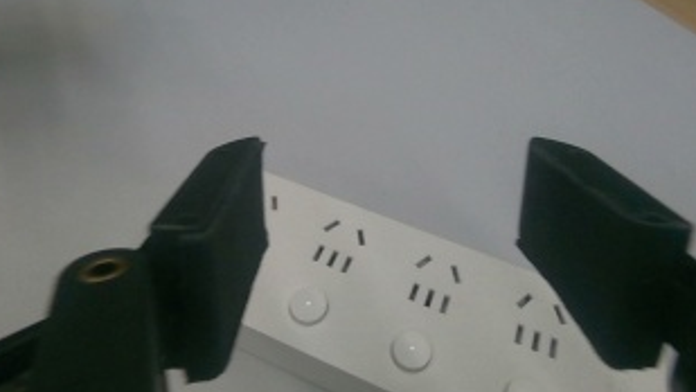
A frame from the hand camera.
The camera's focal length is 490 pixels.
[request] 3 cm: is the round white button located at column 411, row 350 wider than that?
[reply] nope
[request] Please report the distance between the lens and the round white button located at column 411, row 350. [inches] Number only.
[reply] 7.1
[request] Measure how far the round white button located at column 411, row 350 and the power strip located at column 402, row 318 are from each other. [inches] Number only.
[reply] 0.5
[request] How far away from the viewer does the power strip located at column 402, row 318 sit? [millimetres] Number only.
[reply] 190
